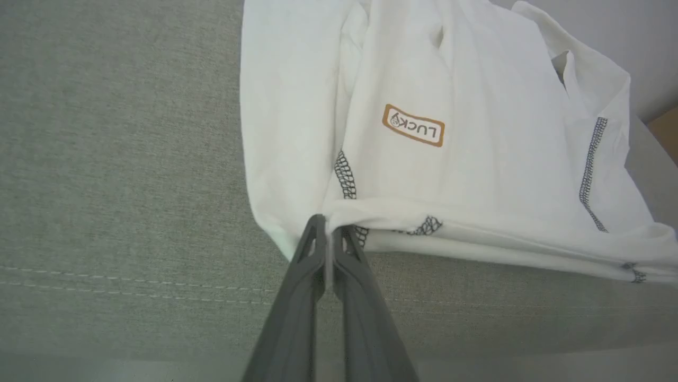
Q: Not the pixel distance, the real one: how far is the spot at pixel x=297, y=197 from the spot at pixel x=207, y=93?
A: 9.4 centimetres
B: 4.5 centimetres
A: A: 9.4 centimetres
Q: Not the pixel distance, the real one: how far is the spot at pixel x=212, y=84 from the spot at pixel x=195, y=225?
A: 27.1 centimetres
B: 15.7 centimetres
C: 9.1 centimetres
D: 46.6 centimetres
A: C: 9.1 centimetres
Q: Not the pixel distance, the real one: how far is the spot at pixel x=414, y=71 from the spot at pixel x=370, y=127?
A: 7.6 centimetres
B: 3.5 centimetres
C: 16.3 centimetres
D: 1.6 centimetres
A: A: 7.6 centimetres
